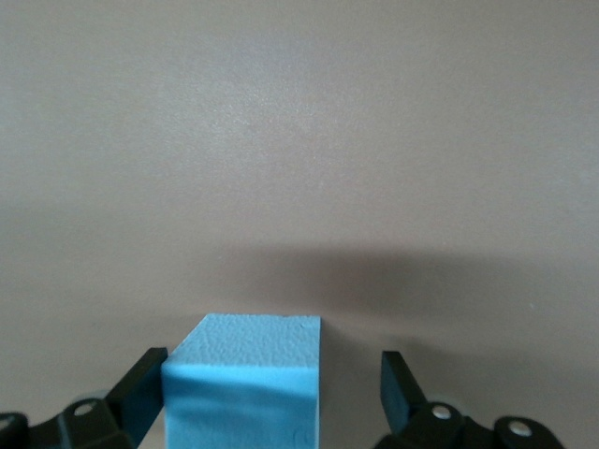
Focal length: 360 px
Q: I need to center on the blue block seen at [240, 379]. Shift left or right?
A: Left
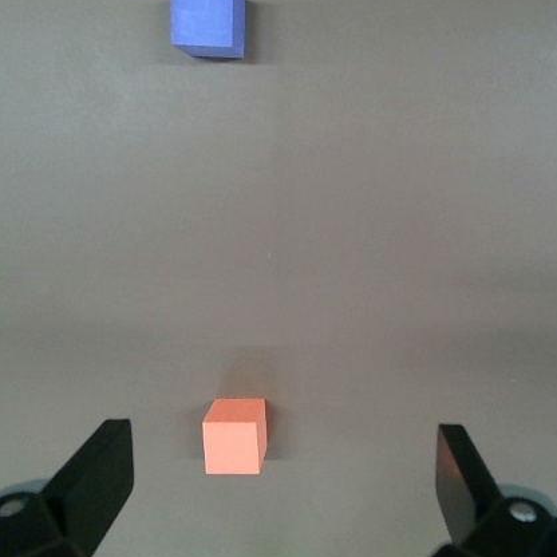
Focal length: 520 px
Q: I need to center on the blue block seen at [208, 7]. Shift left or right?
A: Left
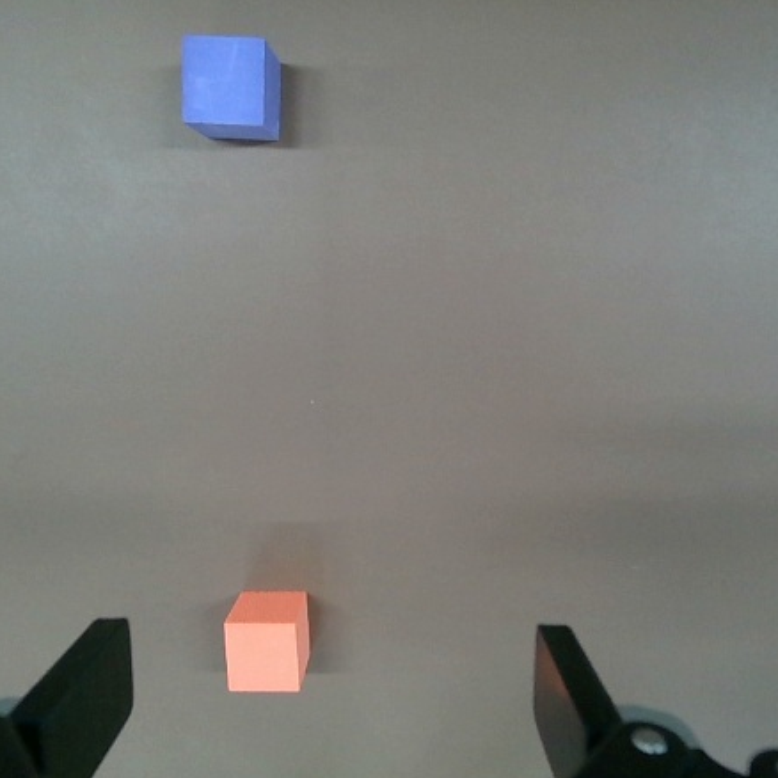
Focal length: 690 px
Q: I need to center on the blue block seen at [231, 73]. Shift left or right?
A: Left
